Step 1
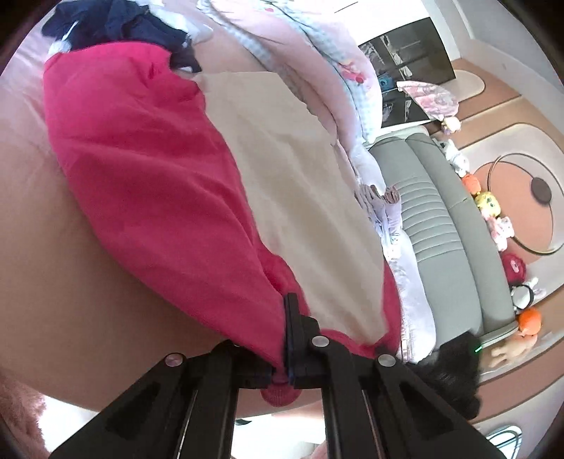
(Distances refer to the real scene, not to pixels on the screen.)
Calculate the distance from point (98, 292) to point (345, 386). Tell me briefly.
roughly 0.148 meters
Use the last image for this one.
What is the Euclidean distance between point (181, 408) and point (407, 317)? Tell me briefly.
Approximately 0.720 meters.
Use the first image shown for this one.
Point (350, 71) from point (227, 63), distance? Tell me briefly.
My estimate is 0.465 meters.
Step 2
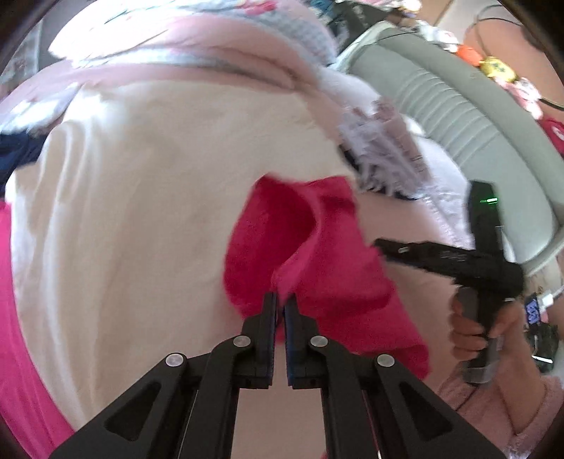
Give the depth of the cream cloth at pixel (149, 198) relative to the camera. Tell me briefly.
0.182 meters or so.
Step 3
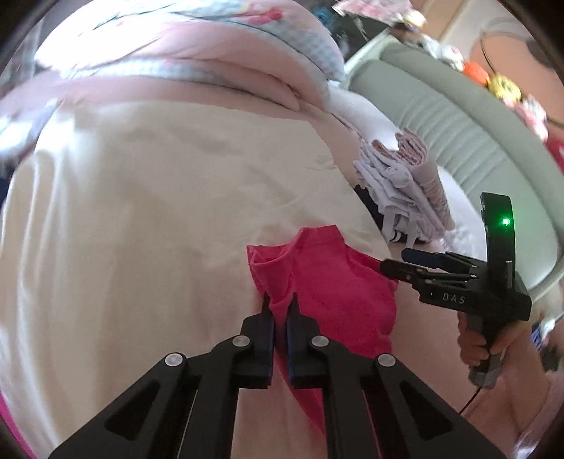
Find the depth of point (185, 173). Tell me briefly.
I'd estimate 0.207 meters.
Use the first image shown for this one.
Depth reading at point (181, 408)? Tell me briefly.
Roughly 0.051 meters.
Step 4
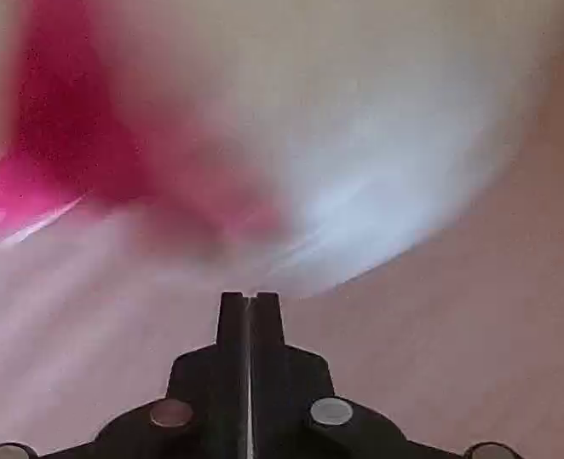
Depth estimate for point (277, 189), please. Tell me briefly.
0.129 meters, roughly.
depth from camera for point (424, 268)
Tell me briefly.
The depth is 0.134 meters.
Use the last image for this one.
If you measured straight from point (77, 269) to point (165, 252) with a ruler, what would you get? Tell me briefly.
Just about 0.029 meters.
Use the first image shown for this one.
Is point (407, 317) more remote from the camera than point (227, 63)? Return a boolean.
true
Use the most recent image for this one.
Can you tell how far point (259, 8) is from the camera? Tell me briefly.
0.119 meters from the camera.
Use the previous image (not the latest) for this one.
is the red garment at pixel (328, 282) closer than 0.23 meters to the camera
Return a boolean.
true
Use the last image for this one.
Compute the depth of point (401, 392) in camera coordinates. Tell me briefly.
0.137 meters or so.
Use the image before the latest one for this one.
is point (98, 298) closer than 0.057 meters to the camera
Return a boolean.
false
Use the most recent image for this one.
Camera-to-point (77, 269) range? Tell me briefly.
Roughly 0.144 meters.
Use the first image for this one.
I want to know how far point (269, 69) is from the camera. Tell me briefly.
About 0.591 meters.
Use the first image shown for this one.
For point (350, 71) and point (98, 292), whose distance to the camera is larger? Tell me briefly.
It would be point (350, 71).
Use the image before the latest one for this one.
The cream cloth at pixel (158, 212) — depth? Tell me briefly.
I'd estimate 0.168 meters.
